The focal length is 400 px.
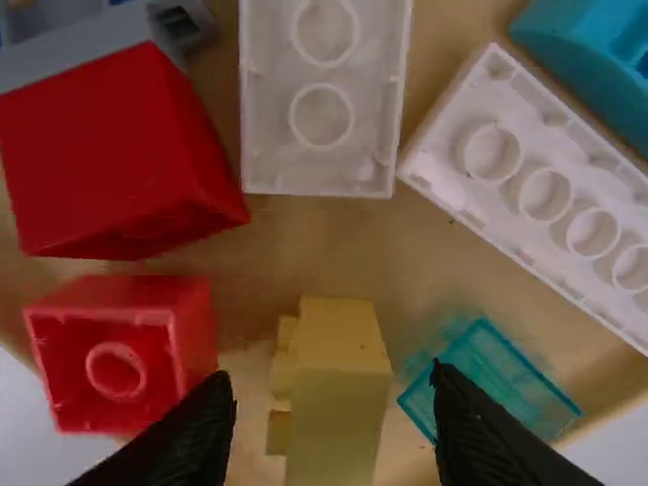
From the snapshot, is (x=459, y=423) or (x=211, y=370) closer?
(x=459, y=423)

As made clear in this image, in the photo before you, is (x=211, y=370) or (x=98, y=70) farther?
(x=211, y=370)

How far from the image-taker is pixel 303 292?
105mm

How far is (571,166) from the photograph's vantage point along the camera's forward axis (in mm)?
85

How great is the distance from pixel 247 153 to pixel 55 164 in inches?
1.30

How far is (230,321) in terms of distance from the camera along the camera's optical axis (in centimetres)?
10.6

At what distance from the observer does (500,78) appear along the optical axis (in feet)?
0.255

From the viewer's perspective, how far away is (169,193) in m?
0.066

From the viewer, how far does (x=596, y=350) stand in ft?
0.374

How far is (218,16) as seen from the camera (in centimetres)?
8.4

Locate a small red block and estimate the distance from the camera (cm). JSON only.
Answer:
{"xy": [122, 349], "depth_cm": 7.9}

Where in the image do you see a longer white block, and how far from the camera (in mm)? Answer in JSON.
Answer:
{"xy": [557, 192], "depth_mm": 86}

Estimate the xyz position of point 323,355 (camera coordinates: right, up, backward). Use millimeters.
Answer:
(-2, -21, -77)

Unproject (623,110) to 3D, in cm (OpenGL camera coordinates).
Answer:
(6.3, 3.0, -8.5)

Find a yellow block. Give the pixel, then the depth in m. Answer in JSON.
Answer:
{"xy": [336, 405], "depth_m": 0.076}

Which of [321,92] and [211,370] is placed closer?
[321,92]

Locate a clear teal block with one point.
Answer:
(500, 380)

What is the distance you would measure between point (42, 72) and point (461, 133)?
79 millimetres

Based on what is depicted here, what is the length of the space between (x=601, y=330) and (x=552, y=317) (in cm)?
1.6

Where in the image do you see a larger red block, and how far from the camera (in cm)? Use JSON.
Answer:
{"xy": [106, 153], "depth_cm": 6.6}

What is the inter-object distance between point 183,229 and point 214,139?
0.021m

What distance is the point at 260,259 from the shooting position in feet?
0.332
